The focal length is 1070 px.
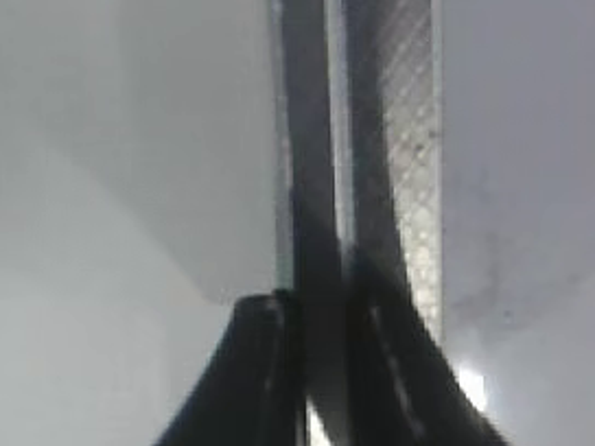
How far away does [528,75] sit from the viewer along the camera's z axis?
139mm

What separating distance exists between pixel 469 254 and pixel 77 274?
5.6cm

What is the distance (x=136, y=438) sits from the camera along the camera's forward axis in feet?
0.555

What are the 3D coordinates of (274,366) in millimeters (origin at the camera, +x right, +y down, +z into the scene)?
(-2, 13, 101)

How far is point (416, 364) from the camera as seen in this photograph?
0.101 metres

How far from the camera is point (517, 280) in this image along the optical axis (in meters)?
0.154

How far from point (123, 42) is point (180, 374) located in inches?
2.06

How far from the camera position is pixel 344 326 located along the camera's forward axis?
0.109 meters

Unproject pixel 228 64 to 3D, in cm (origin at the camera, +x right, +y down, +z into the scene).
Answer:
(-0.9, -2.1, 13.9)

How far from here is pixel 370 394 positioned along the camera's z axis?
0.315 feet

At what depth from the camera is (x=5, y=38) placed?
0.457ft

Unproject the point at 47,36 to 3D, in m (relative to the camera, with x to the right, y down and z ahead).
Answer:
(-0.033, -0.024, 0.139)

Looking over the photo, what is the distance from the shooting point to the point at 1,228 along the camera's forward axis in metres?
0.153

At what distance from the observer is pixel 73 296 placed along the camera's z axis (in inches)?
6.23
